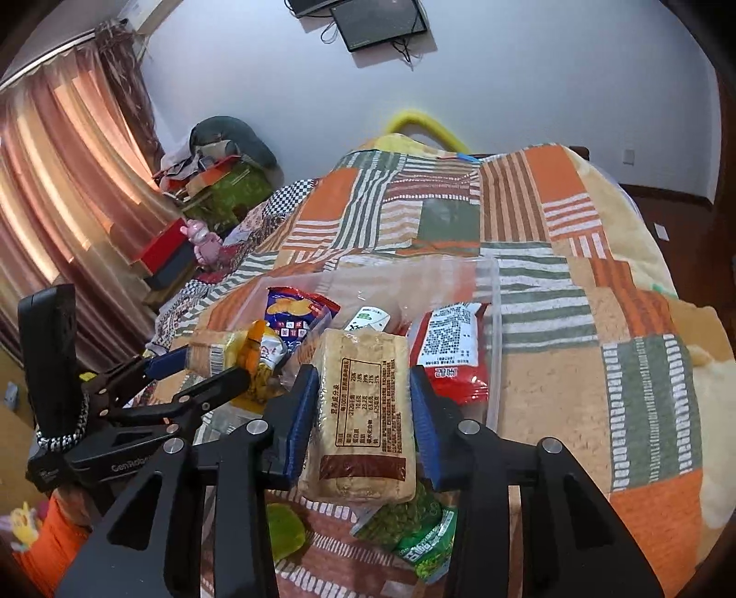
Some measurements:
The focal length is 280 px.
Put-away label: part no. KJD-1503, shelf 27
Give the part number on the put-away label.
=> KJD-1503
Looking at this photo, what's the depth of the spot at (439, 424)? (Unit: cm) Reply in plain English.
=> The camera is 8.1 centimetres from the spot at (439, 424).
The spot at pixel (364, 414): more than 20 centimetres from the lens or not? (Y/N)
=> N
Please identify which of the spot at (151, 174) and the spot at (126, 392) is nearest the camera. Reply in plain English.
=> The spot at (126, 392) is nearer.
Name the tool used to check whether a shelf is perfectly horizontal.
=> A spirit level
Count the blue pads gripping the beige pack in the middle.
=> There are two blue pads gripping the pack.
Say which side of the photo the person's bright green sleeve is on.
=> The sleeve is orange, on the left.
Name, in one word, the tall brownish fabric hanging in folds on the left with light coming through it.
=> Curtain
